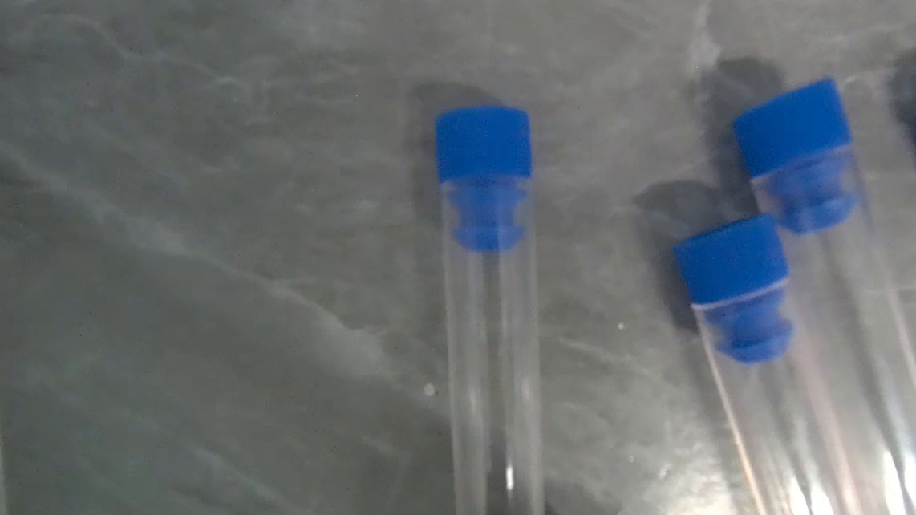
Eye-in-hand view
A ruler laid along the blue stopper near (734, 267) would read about 2.1cm.
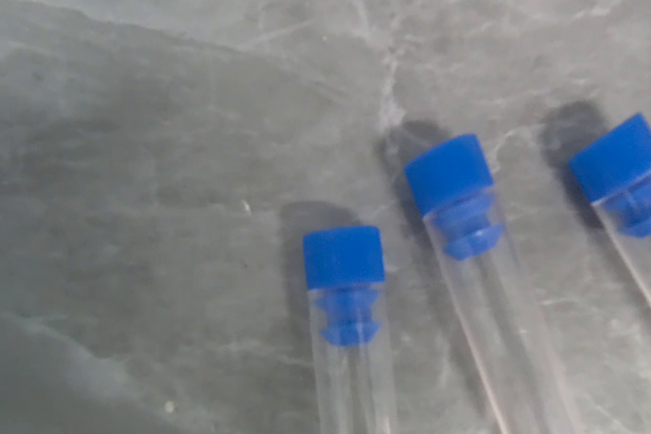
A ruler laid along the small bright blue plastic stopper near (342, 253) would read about 2.2cm.
